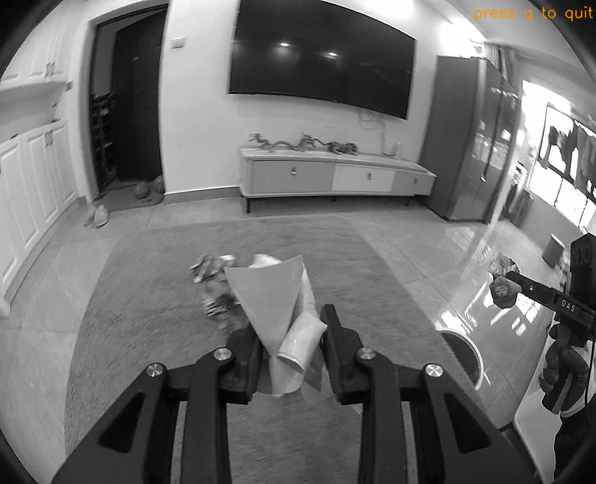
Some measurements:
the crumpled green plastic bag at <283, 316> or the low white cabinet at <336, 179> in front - the crumpled green plastic bag
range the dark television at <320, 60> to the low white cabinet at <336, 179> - 93.0 cm
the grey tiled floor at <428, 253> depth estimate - 139.0 cm
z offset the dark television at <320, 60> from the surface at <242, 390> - 113.1 cm
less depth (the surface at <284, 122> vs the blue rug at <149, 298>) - the blue rug at <149, 298>
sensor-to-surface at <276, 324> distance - 9.7 cm
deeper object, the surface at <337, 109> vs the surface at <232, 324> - the surface at <337, 109>
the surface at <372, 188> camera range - 175.9 cm
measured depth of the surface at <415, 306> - 35.9 cm
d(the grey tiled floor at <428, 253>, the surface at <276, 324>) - 159.3 cm
